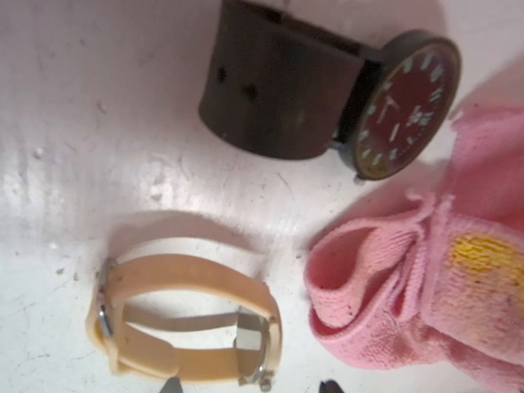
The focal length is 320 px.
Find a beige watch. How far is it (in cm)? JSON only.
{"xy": [143, 355], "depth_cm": 11.0}
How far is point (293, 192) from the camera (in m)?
0.112
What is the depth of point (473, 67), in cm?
10.6
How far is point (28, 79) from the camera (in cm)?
6.9
